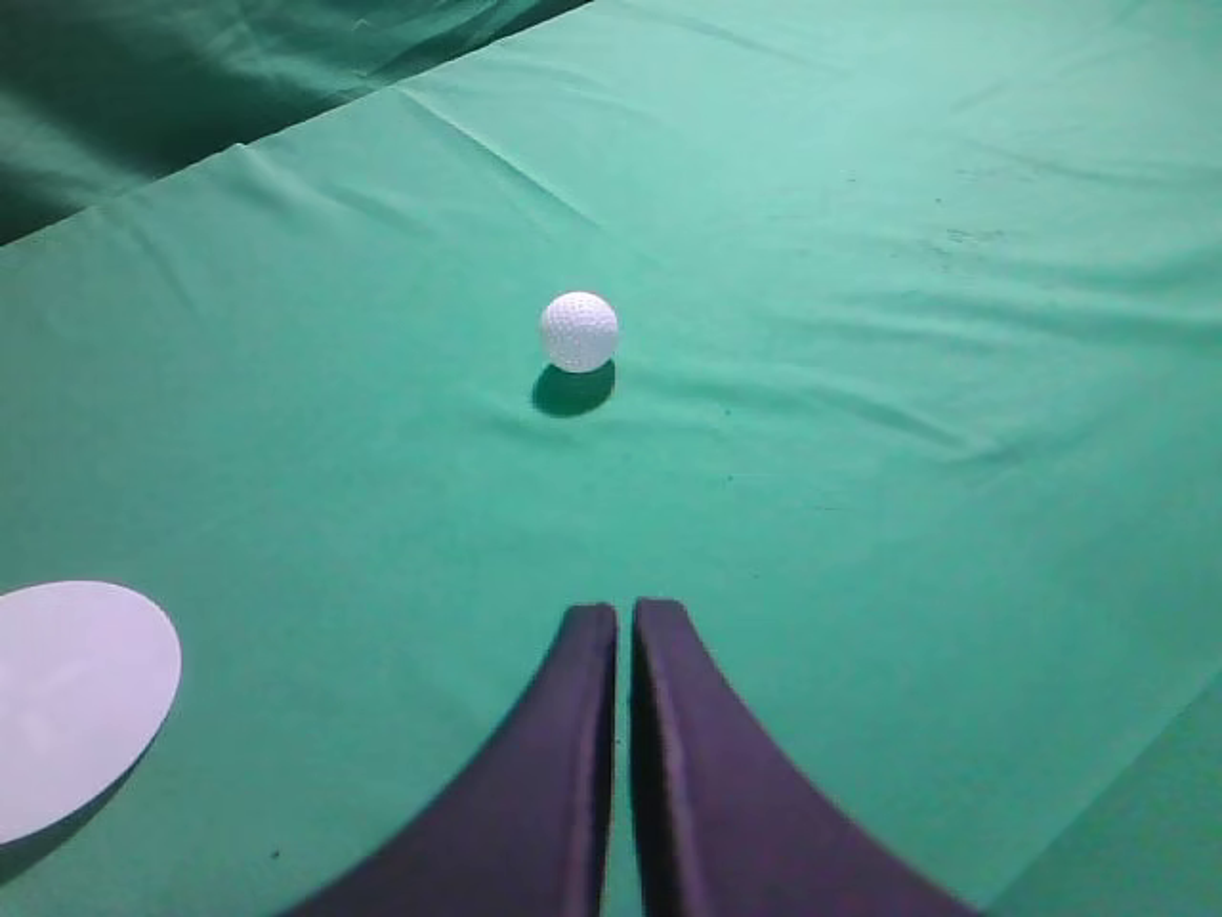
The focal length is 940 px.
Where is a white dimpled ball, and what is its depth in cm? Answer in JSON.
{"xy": [579, 323], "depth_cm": 44.3}
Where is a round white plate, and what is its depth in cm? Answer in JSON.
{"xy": [90, 654], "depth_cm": 38.2}
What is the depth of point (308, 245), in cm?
59.2
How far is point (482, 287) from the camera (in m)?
0.536
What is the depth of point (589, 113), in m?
0.669
